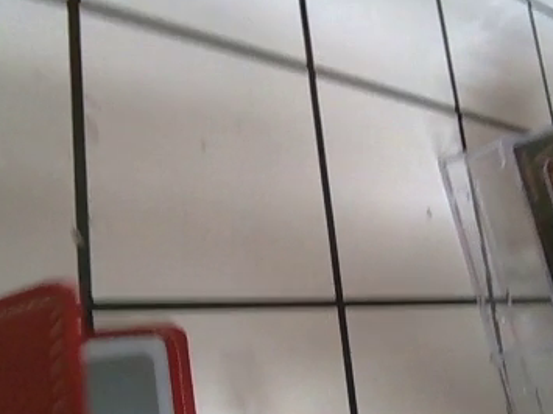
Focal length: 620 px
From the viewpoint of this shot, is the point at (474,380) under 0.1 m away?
no
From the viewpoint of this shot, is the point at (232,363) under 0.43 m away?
yes
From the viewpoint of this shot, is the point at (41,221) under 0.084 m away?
no
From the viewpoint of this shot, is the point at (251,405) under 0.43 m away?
yes
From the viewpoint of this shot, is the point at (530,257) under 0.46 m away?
yes
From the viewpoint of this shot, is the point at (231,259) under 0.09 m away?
no
